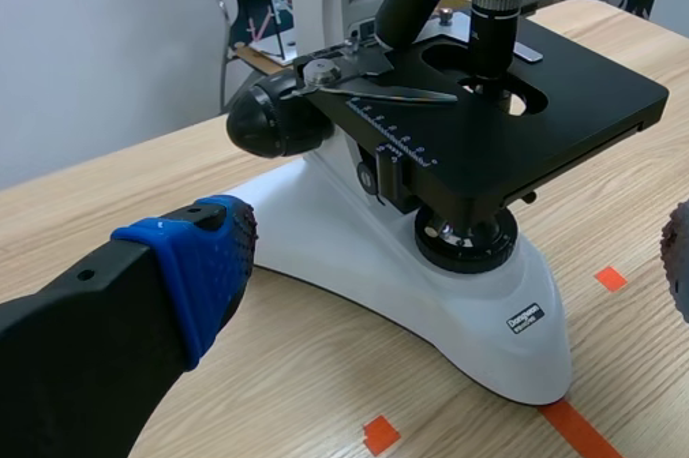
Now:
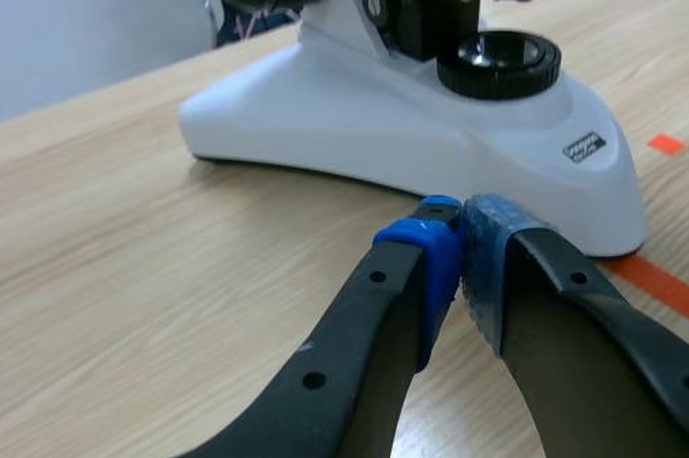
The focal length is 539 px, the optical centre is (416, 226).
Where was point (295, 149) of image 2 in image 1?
[292, 265]
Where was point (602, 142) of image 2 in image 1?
[541, 313]
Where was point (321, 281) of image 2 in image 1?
[304, 394]
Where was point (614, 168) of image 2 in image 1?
[548, 336]
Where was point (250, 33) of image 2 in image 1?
[262, 35]
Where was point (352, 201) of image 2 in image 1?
[337, 311]
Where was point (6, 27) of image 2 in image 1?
[25, 13]
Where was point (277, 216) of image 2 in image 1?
[273, 320]
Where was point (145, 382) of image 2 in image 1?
out of view
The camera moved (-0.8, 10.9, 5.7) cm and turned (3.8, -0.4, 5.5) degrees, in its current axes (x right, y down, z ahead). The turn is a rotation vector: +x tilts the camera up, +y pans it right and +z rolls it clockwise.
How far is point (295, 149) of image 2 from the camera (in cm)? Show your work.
Same point in image 1: (292, 265)
Lens distortion: small
Corrected for the turn = (292, 265) rotated by (-3.8, 0.4, -5.5) degrees = (301, 313)
Disparity in y = 313 - 149 = 164 px
Pixels from centre = 313 - 226 = 87 px
Depth = (focal length · move down - pixels from centre · move ahead) / disparity = (539 · 10.9 - 87 · 5.7) / 164 = (5875.1 - 495.9) / 164 = 5379.2 / 164 = 32.8 cm
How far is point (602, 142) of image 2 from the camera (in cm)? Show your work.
Same point in image 1: (541, 313)
Lens distortion: small
Corrected for the turn = (541, 313) rotated by (-3.8, 0.4, -5.5) degrees = (556, 337)
Disparity in y = 337 - 142 = 195 px
Pixels from centre = 337 - 226 = 111 px
Depth = (focal length · move down - pixels from centre · move ahead) / disparity = (539 · 10.9 - 111 · 5.7) / 195 = (5875.1 - 632.7) / 195 = 5242.4 / 195 = 26.9 cm
